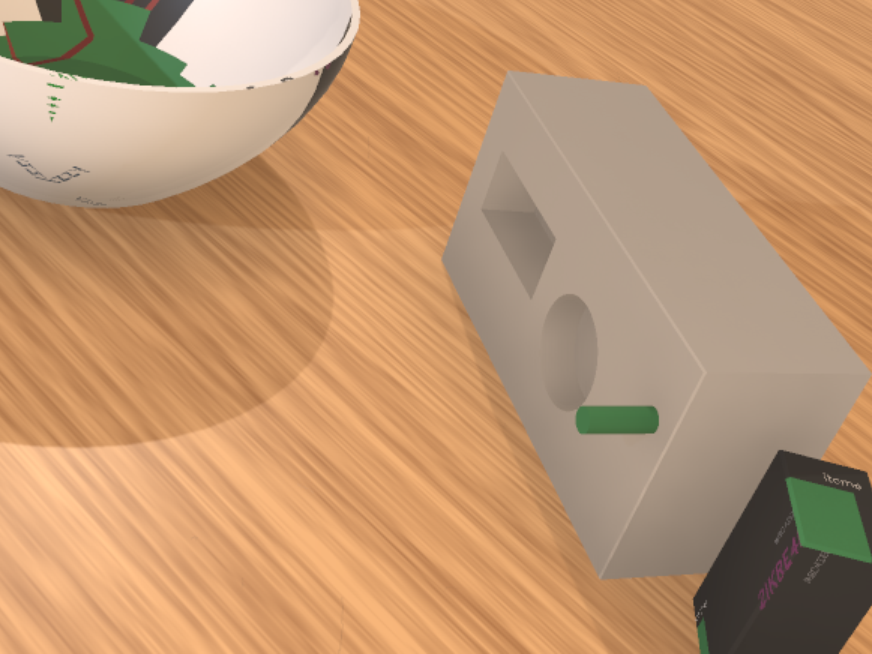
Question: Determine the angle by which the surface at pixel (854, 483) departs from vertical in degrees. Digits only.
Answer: 90

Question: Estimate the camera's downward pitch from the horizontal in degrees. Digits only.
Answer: 35

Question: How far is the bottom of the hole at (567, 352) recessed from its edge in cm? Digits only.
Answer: 1.1

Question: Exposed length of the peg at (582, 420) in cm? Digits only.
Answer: 1.9

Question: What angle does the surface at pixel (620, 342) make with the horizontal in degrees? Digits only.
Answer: 90

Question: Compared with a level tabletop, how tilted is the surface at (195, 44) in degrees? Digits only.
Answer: 49

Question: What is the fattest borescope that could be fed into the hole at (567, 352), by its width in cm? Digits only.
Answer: 3.1

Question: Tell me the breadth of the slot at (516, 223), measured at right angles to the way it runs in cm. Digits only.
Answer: 2.2

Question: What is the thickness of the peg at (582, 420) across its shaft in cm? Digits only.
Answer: 0.7

